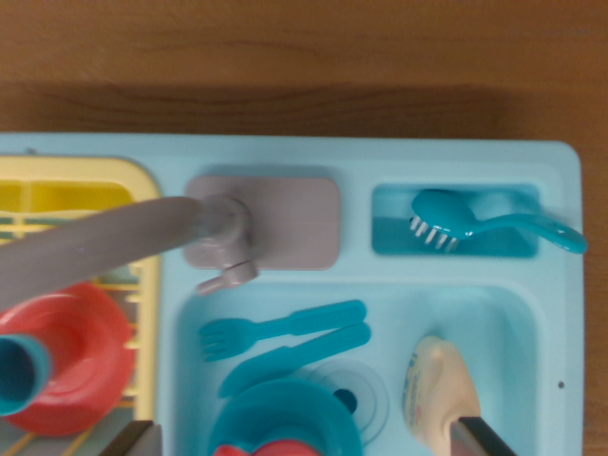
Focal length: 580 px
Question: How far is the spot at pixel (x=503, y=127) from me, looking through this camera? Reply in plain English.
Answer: The estimated depth of the spot at pixel (x=503, y=127) from the camera is 0.416 m.

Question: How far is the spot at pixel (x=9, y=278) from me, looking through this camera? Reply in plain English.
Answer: The estimated depth of the spot at pixel (x=9, y=278) from the camera is 0.143 m.

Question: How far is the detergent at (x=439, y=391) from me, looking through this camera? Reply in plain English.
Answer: The estimated depth of the detergent at (x=439, y=391) from the camera is 0.307 m.

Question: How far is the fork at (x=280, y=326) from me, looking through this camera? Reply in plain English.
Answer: The estimated depth of the fork at (x=280, y=326) from the camera is 0.379 m.

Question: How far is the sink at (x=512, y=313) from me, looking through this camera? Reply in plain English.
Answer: The estimated depth of the sink at (x=512, y=313) from the camera is 0.352 m.

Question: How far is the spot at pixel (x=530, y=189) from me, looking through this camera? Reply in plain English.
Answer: The estimated depth of the spot at pixel (x=530, y=189) from the camera is 0.325 m.

